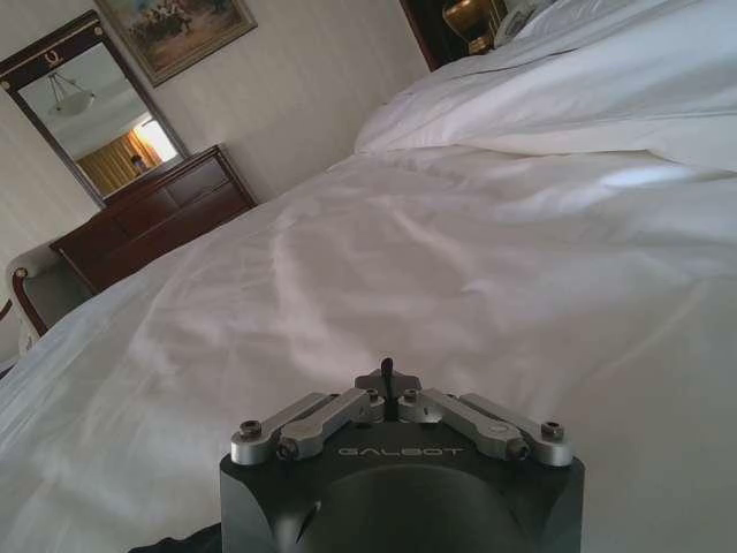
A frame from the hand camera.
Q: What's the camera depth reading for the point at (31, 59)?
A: 269.1cm
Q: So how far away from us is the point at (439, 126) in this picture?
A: 74.3cm
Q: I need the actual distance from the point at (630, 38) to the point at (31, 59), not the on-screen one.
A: 338.6cm
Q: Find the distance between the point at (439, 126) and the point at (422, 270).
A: 42.6cm
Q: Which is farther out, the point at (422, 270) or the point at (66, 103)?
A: the point at (66, 103)
